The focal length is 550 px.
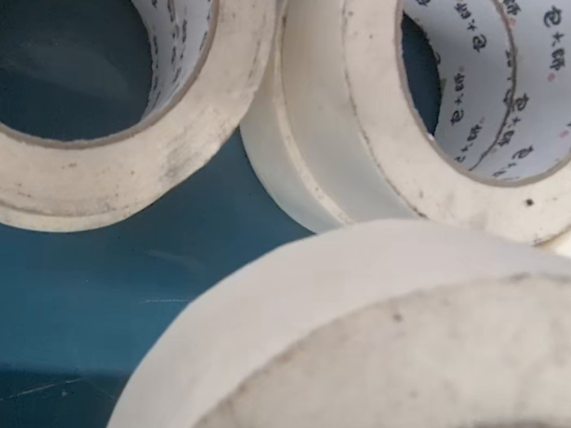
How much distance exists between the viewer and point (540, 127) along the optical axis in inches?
8.57

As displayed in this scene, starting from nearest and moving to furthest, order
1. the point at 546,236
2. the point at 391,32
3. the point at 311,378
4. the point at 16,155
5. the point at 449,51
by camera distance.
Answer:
the point at 311,378 < the point at 16,155 < the point at 391,32 < the point at 546,236 < the point at 449,51

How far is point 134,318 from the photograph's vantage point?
0.209 metres

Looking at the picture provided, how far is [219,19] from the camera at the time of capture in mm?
151

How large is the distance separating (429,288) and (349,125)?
10.7 cm

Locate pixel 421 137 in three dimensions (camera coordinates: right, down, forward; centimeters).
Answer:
(3.7, -2.0, 17.6)

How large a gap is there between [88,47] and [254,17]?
0.273 feet

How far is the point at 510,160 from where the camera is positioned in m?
0.216

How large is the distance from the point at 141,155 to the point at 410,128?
79 mm

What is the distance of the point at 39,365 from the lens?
7.58 inches

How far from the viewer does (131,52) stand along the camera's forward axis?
0.692ft

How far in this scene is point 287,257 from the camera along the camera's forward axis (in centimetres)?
9.1

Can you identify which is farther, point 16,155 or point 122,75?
point 122,75

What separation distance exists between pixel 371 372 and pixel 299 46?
13.2cm

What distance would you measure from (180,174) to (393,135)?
0.064 meters

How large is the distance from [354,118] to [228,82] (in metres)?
0.039

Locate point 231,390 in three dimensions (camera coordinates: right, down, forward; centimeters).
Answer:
(-0.6, 1.9, 6.3)

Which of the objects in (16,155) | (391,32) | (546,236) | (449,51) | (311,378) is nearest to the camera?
(311,378)

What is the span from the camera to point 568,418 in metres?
0.077

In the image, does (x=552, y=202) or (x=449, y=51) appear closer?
(x=552, y=202)

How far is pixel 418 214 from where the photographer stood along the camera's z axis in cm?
17.6

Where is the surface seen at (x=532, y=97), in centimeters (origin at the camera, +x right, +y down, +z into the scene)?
(8.3, -3.8, 22.8)

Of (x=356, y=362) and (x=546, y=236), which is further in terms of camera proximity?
(x=546, y=236)
